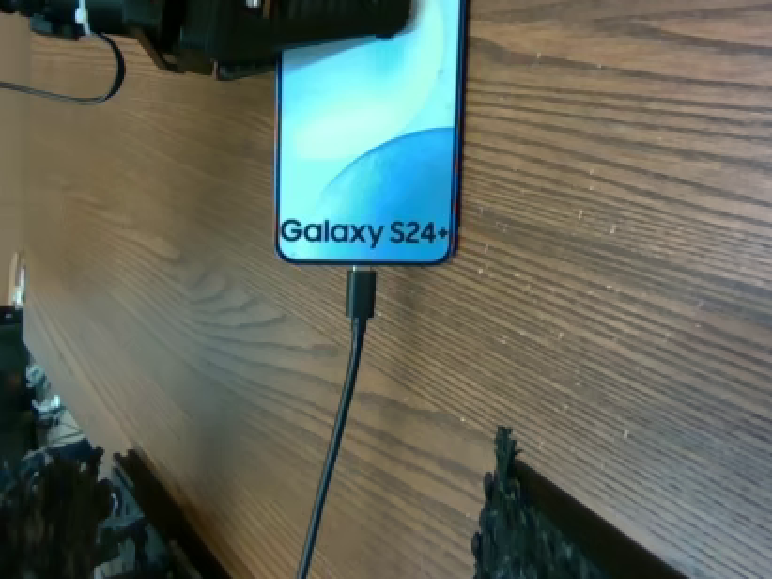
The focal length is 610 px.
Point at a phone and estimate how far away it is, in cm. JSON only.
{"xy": [369, 91], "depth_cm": 25.8}
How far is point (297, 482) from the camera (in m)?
0.357
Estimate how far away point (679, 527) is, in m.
0.194
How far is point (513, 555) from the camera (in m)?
0.085
